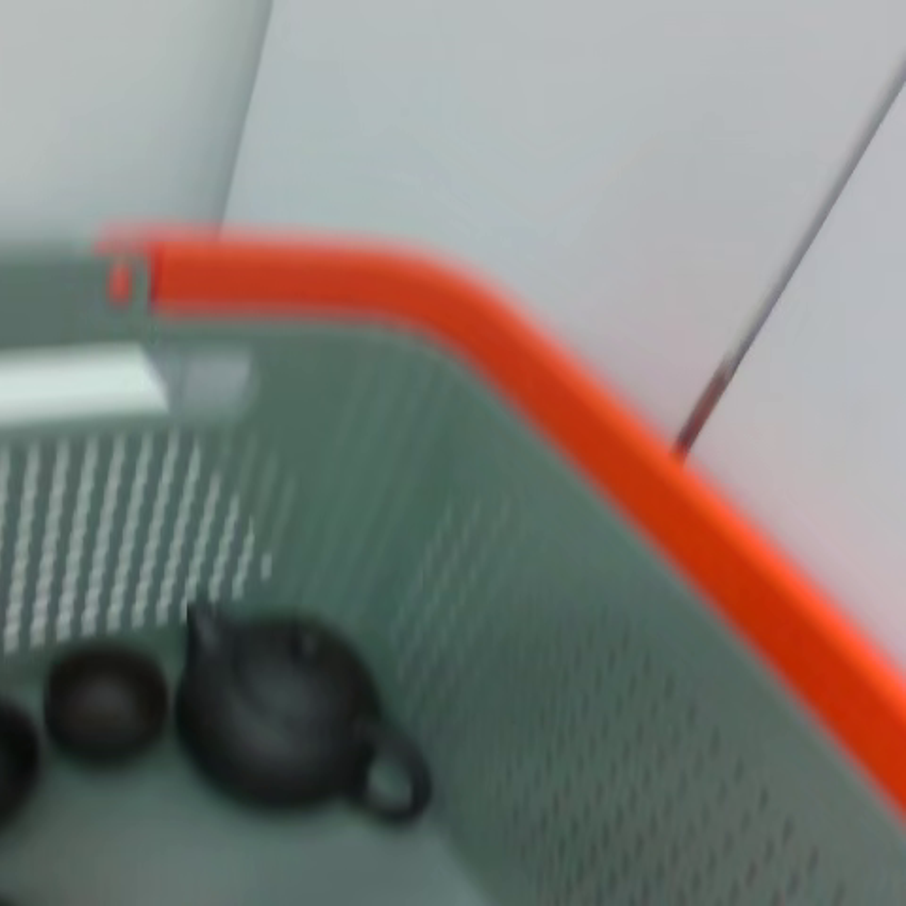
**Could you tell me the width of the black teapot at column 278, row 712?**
8.4 centimetres.

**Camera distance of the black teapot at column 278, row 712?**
43.1 centimetres.

